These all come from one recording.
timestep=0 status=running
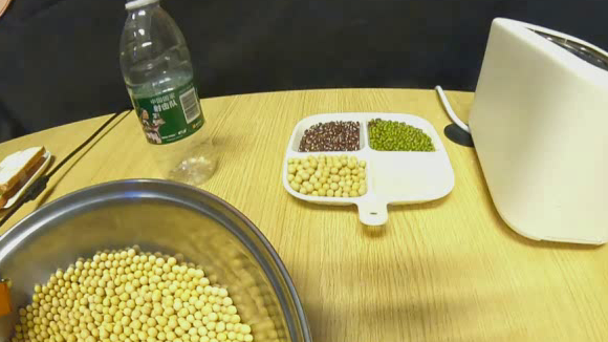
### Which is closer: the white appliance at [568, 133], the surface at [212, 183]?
white appliance at [568, 133]

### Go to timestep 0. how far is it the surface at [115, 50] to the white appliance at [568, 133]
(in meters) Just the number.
0.698

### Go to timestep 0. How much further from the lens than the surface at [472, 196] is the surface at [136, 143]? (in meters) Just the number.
0.149

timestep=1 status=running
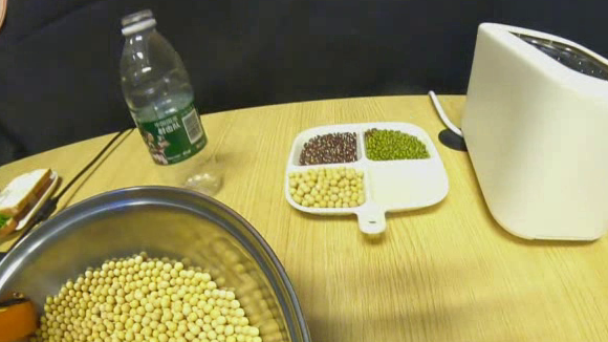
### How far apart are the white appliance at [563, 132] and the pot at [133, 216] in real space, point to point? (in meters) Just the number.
0.300

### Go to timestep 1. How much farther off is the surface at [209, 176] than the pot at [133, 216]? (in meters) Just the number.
0.156

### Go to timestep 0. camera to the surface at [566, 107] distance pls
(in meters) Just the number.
0.176

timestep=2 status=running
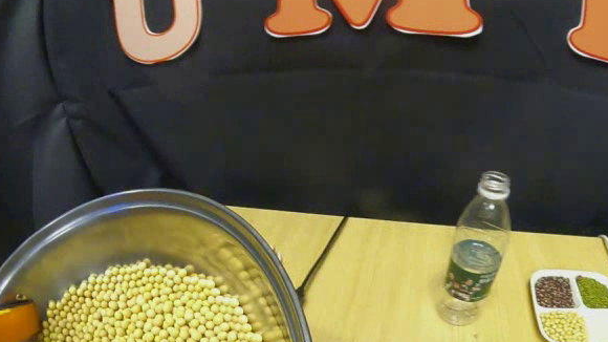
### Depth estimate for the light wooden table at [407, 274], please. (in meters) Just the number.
0.488

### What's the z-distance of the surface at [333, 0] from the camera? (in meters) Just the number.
0.501

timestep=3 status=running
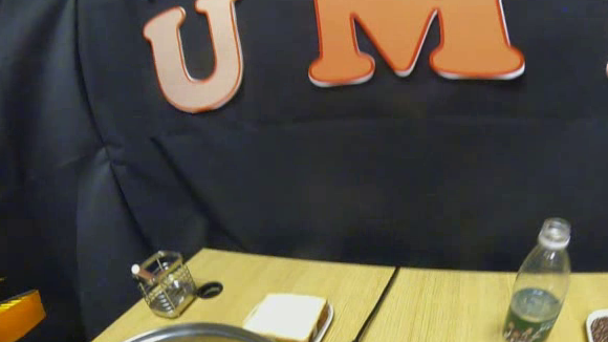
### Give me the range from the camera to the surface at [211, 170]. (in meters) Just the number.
0.744

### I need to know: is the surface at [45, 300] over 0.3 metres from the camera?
Yes

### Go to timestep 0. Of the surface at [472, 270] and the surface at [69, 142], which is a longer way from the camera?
surface at [69, 142]

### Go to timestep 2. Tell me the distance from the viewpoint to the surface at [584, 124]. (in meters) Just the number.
0.460

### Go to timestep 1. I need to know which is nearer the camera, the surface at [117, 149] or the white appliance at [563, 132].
white appliance at [563, 132]

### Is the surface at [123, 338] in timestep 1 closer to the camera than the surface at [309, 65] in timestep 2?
Yes

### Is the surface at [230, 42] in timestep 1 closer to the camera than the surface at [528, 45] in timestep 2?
No

